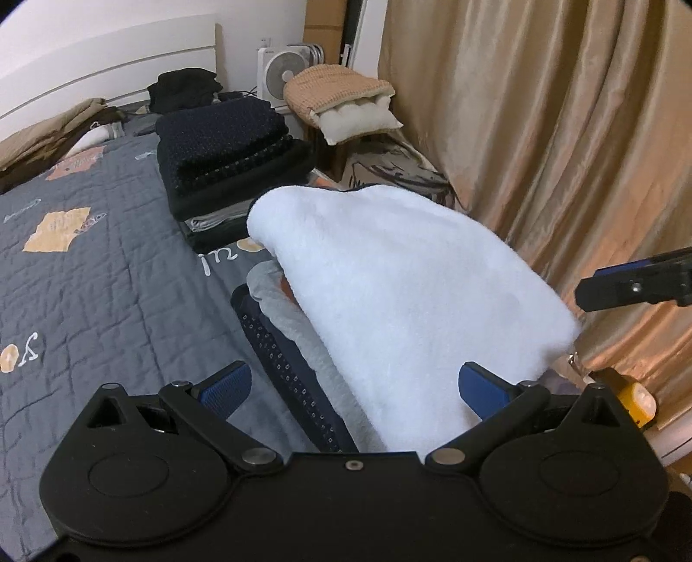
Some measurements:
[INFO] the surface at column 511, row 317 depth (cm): 24.7
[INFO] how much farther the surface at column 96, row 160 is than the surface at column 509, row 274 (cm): 54.2
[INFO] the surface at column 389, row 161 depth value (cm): 120.0
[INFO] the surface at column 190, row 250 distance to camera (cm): 53.5
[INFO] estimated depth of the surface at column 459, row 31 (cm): 83.8
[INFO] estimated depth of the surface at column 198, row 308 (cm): 44.9
